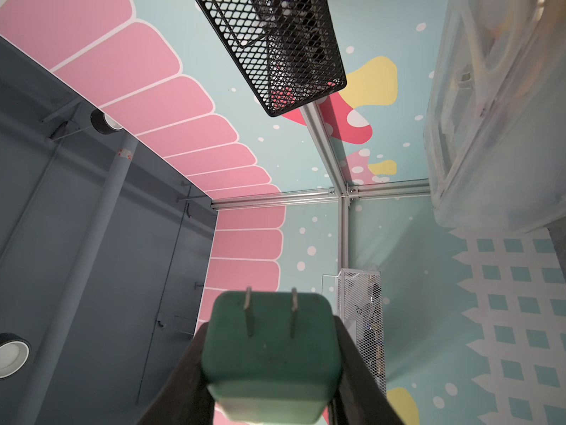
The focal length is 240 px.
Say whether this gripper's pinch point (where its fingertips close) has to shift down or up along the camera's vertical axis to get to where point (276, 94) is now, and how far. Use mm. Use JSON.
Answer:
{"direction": "up", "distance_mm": 160}

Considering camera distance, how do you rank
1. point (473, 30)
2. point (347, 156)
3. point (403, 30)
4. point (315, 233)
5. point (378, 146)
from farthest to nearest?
point (315, 233) > point (347, 156) > point (378, 146) > point (403, 30) > point (473, 30)

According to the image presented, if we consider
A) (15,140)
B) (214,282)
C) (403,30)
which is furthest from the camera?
(15,140)

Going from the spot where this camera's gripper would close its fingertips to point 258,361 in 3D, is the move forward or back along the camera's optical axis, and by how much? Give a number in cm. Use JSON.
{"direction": "back", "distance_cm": 2.7}

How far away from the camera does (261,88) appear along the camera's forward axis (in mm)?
234

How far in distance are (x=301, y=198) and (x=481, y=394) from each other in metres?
0.60

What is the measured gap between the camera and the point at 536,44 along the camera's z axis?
0.14 m

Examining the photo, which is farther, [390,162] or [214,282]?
[214,282]

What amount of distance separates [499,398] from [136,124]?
1.00 metres

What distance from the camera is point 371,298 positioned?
534mm

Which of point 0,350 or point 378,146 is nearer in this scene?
point 378,146

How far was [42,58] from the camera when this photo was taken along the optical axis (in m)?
0.45

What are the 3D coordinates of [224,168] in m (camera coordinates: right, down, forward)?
(-0.189, -0.133, 0.743)

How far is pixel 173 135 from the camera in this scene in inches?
24.40

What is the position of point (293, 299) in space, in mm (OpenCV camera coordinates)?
(3, 26, 79)

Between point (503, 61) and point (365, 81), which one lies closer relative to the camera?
point (503, 61)

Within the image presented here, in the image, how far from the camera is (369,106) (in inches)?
18.82

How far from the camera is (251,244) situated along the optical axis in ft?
2.86

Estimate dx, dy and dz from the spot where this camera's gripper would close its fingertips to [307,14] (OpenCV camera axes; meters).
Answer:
(0.024, -0.191, 0.085)

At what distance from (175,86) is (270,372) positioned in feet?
1.80

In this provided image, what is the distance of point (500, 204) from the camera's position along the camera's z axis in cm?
31.6

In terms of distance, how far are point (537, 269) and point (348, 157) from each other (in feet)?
1.54

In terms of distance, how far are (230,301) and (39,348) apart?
2.04 m

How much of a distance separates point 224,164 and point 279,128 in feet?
0.80

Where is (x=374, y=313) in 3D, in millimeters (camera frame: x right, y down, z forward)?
(192, 199, 523)

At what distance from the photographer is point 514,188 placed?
0.28 meters

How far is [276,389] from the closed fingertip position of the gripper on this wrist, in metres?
0.03
